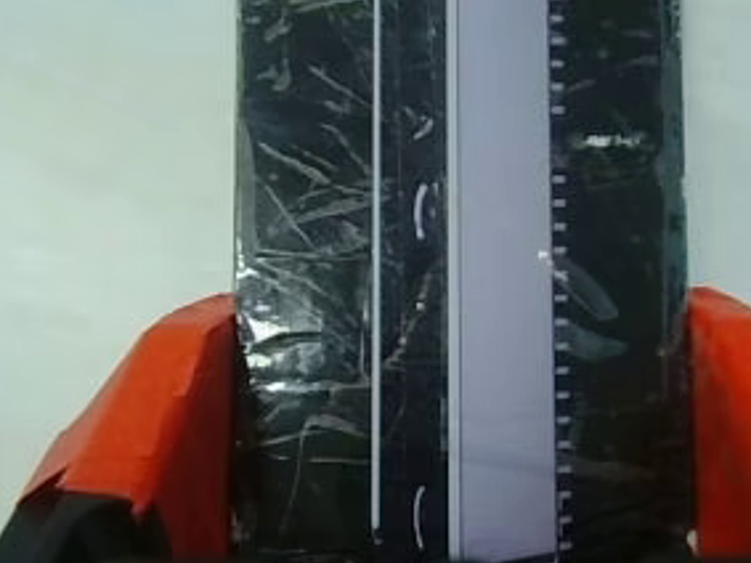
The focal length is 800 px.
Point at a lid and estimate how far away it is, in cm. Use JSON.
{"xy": [455, 115], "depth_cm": 11.7}
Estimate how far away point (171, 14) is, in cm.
17.7
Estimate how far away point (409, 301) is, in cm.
11.4
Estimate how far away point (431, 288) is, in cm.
11.4
